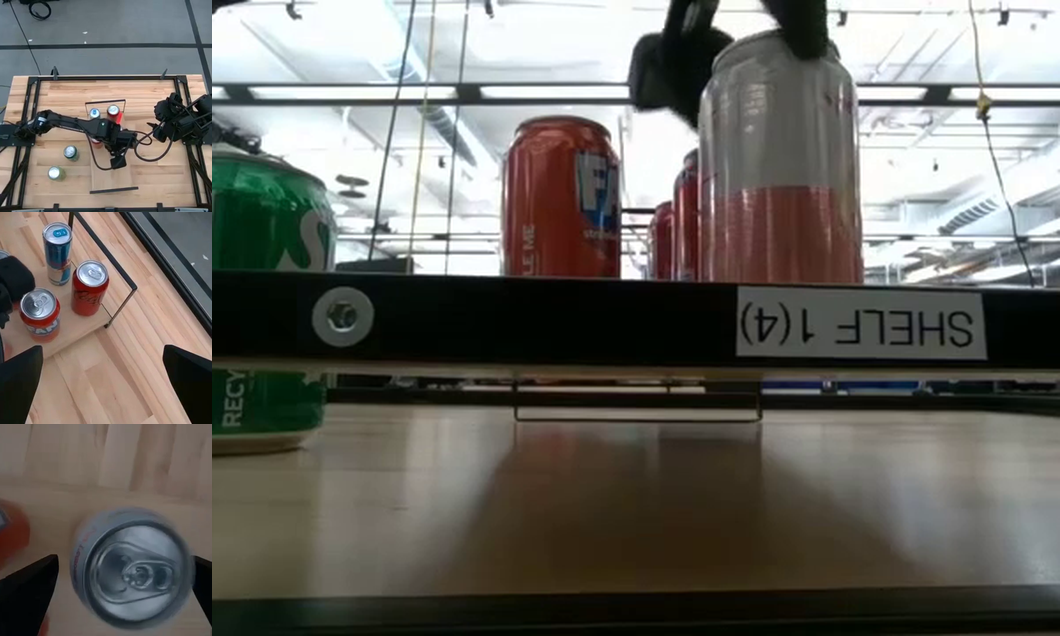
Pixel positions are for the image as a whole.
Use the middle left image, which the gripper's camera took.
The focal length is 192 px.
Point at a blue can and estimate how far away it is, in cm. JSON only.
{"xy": [57, 244], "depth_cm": 33.5}
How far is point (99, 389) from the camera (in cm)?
41.7
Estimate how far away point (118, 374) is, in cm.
43.6
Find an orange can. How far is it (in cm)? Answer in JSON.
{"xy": [40, 315], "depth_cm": 29.0}
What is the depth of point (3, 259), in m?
0.248
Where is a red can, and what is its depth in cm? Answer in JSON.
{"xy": [90, 279], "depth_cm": 32.3}
